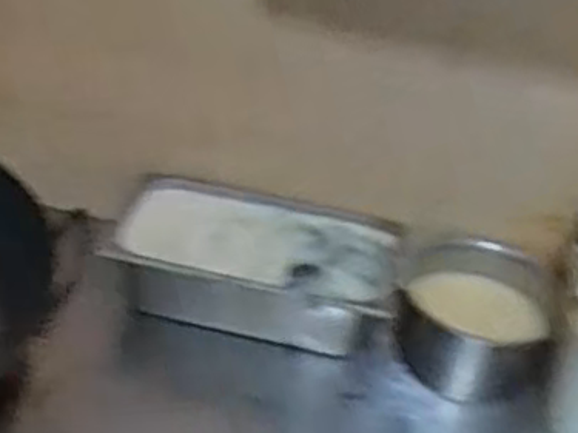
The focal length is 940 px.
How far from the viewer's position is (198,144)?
1.122 metres

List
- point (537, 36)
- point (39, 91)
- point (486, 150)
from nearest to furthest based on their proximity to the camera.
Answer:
point (537, 36), point (486, 150), point (39, 91)

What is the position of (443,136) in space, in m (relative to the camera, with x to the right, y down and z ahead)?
(0.168, -0.087, 1.043)

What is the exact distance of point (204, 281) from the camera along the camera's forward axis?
100.3cm

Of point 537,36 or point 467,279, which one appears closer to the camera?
point 537,36

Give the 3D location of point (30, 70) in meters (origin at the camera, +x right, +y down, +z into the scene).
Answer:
(-0.320, -0.180, 1.162)

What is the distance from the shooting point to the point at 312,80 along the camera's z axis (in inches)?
40.67

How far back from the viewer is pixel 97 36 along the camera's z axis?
109.4 centimetres

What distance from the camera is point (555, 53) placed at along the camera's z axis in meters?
0.951

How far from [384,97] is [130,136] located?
1.050 ft

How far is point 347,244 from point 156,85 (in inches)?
11.34

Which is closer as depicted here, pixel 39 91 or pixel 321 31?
pixel 321 31

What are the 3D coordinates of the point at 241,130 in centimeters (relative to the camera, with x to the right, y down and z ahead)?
(-5.6, -9.9, 109.3)

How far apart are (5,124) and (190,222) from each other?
291mm

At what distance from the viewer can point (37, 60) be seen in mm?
1153

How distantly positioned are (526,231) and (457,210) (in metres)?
0.082

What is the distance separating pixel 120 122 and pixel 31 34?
0.152 metres

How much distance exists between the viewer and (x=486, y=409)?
1.010 m

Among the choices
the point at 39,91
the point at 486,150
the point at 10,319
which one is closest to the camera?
the point at 10,319

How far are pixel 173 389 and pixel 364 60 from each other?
41.6 cm

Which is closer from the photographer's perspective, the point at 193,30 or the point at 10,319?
the point at 10,319

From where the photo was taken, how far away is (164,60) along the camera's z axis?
41.93 inches

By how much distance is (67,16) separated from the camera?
3.636ft
